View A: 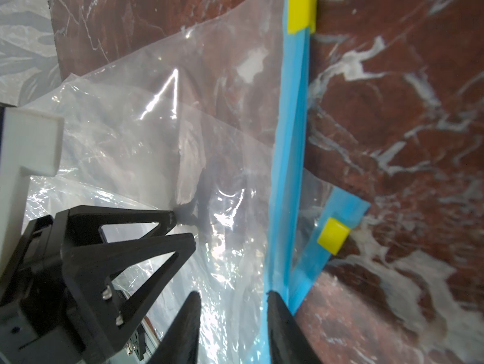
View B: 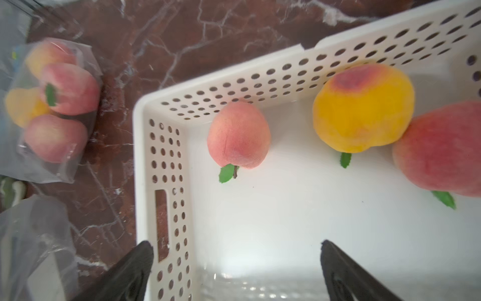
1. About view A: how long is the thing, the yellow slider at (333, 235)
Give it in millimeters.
Estimated 14 millimeters.
